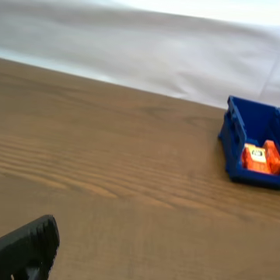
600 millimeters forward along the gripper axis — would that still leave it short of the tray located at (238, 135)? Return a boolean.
False

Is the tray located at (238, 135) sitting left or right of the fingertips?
Right

